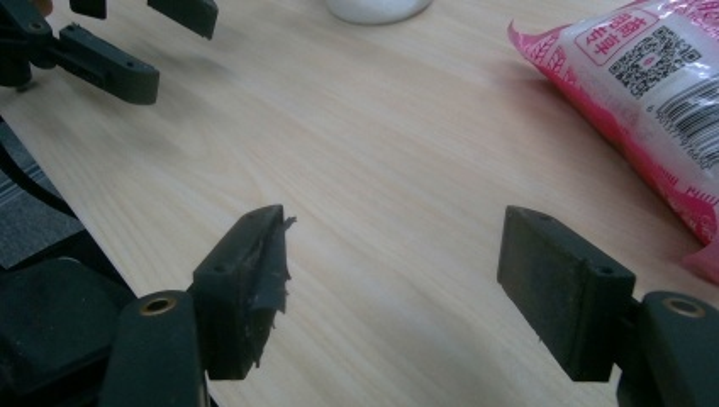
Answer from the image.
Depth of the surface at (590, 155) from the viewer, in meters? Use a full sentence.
The depth of the surface at (590, 155) is 0.165 meters.
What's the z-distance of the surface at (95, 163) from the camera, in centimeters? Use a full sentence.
The surface at (95, 163) has a depth from the camera of 19.6 centimeters.
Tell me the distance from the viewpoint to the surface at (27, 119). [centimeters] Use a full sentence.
The distance from the camera to the surface at (27, 119) is 22.6 centimeters.
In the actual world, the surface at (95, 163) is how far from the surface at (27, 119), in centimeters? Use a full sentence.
From the surface at (95, 163) to the surface at (27, 119) it is 7.6 centimeters.
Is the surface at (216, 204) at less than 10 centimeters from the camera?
no
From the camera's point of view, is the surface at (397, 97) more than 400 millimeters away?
no
